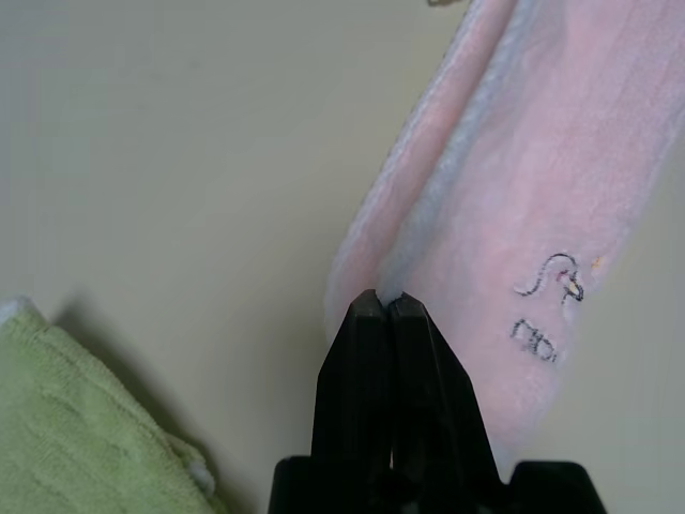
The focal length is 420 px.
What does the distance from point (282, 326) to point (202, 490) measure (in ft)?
0.25

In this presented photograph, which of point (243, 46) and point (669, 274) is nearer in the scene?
point (669, 274)

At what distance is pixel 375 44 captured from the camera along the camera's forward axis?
241 mm

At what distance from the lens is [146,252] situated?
235mm

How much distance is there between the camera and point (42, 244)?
25.2cm

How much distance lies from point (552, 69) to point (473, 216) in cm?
7.5

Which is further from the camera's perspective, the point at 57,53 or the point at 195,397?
the point at 57,53

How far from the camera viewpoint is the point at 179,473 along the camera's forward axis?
163 millimetres

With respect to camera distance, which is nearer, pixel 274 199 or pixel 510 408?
pixel 510 408

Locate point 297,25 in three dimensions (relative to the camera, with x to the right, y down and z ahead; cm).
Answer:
(-3.0, -14.7, 25.7)

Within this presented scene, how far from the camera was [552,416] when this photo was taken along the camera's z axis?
16.4cm

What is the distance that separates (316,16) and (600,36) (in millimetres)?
158

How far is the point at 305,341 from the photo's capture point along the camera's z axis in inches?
7.94

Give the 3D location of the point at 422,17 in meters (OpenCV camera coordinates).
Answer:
(0.044, -0.141, 0.240)

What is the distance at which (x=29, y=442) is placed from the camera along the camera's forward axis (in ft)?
0.54

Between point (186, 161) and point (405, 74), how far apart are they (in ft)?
0.44

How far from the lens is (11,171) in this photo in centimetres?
27.4
